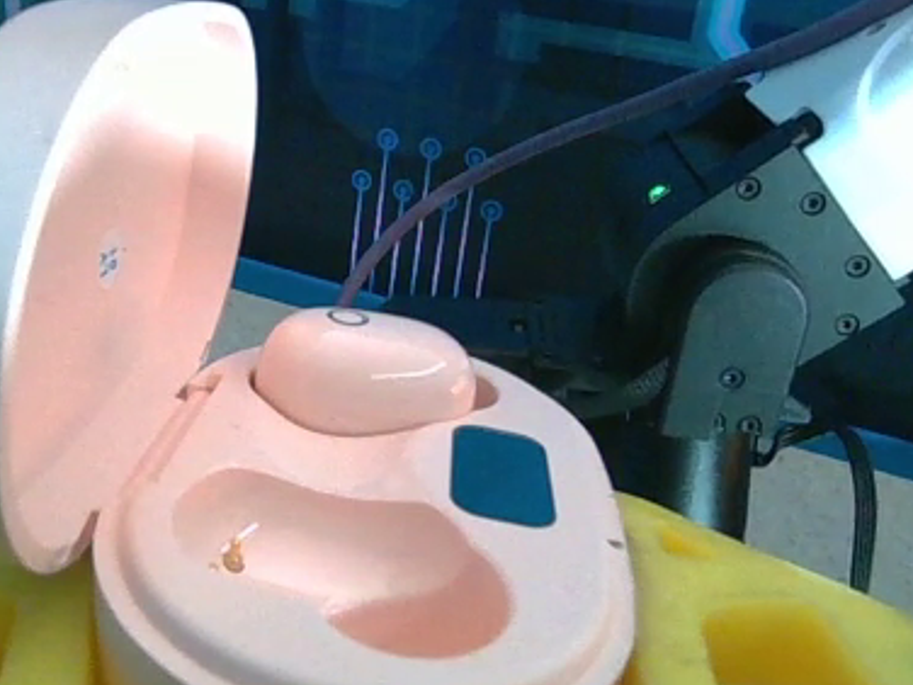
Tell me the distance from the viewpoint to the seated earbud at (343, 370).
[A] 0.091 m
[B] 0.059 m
[A] 0.091 m
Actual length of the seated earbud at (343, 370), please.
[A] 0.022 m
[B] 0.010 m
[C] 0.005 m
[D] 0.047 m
[A] 0.022 m
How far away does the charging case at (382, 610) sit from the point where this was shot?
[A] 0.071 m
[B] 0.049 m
[A] 0.071 m
